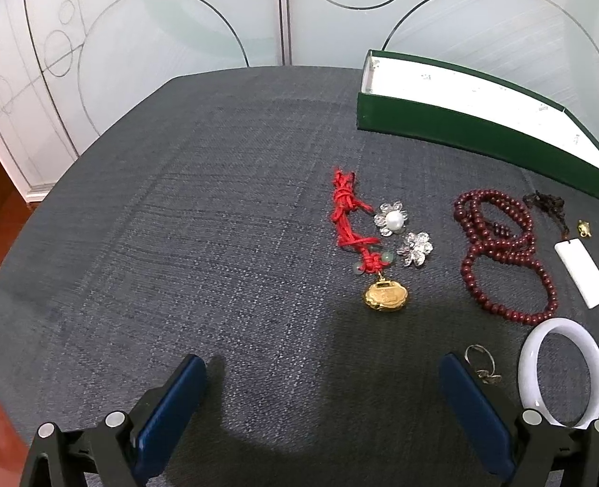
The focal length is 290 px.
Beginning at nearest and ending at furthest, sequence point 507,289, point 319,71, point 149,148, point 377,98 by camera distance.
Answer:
point 507,289 → point 377,98 → point 149,148 → point 319,71

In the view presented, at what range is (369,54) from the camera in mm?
329

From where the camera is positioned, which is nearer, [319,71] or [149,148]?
[149,148]

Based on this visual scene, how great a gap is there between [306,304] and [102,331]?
11.8cm

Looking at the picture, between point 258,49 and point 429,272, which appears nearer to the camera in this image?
point 429,272

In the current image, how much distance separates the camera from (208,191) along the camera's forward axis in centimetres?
20.0

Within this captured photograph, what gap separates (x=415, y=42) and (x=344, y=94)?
0.680ft

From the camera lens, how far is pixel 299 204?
0.18 m

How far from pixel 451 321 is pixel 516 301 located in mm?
47

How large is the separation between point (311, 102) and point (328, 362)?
0.26 metres

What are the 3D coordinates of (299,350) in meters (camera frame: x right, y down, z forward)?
(0.000, 0.047, 0.123)

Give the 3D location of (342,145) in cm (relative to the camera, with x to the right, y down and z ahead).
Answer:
(3.3, -7.9, 22.4)

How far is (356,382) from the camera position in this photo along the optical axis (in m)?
0.11

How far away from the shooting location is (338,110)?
270 millimetres

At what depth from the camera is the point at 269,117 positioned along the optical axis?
0.873ft

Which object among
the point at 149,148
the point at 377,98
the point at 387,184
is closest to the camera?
the point at 387,184

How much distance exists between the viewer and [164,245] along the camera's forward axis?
170mm

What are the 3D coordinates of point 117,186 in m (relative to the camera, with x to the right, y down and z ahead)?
(-0.165, -0.055, 0.223)

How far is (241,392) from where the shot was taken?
4.38 inches

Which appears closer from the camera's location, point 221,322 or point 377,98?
point 221,322

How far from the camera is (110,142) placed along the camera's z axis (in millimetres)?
290

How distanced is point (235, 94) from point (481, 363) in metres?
0.36

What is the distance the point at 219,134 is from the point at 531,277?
0.28 m
